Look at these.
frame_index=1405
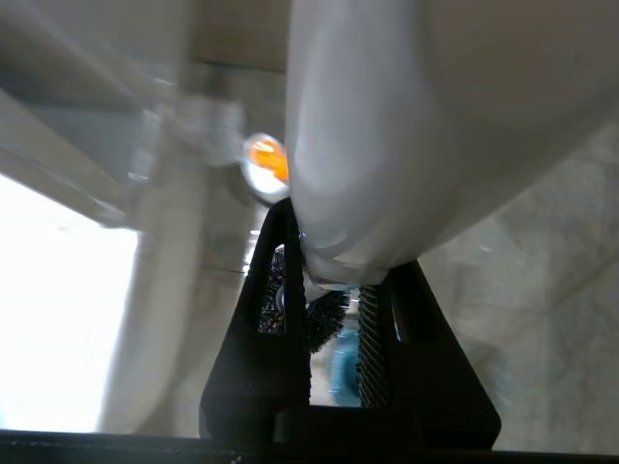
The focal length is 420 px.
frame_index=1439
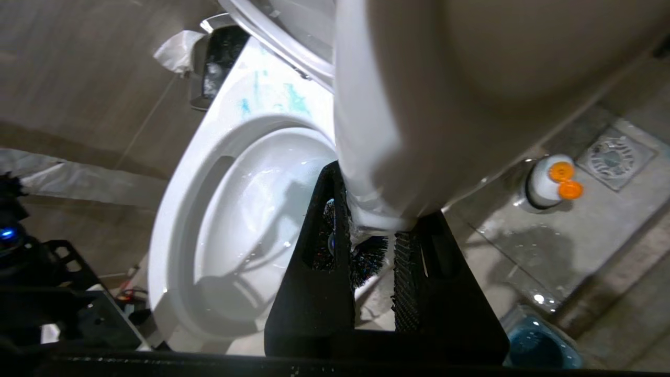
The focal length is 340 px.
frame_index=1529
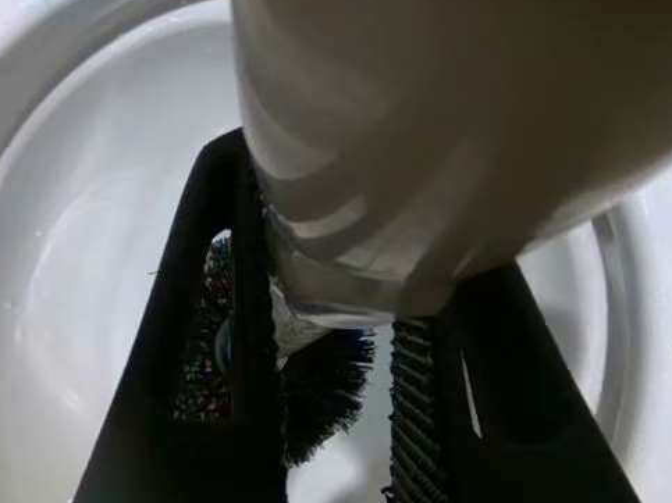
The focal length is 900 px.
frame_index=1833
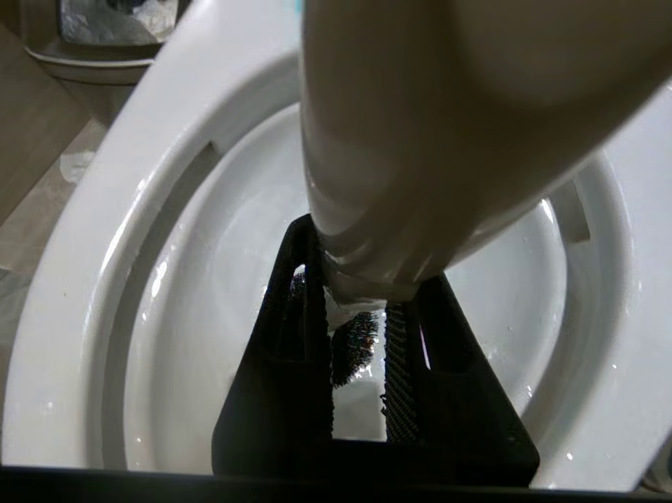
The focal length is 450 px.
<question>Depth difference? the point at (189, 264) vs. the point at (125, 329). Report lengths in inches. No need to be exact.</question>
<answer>Approximately 2 in.</answer>
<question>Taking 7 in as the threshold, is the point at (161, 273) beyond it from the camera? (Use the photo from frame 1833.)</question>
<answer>Yes.</answer>
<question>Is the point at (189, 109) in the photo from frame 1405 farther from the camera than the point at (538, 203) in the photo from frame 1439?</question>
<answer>Yes.</answer>
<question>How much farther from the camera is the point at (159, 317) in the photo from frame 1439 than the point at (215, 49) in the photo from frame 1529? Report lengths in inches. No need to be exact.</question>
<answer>6 in.</answer>
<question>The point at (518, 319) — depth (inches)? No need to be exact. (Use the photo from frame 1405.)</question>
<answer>Approximately 28 in.</answer>
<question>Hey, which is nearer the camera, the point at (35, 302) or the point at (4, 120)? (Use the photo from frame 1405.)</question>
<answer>The point at (4, 120).</answer>
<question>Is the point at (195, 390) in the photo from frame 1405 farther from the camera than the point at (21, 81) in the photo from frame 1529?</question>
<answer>Yes.</answer>
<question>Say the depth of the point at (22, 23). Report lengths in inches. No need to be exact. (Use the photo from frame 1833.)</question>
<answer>Approximately 16 in.</answer>
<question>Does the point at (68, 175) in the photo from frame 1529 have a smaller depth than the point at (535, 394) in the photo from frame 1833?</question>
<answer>No.</answer>
